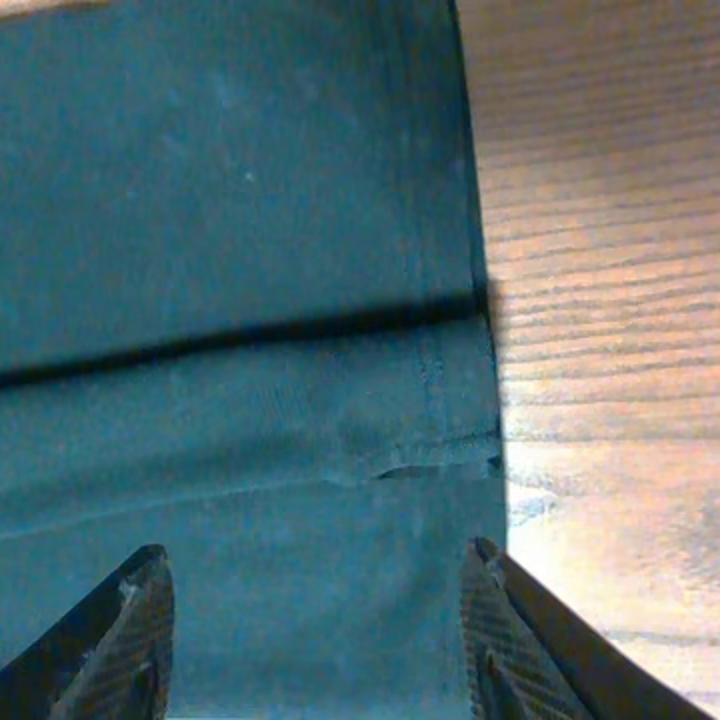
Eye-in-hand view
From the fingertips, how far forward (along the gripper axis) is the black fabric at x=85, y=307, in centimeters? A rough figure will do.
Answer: 13 centimeters or so.
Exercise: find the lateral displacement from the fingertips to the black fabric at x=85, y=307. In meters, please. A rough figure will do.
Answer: I'd say 0.08 meters left.
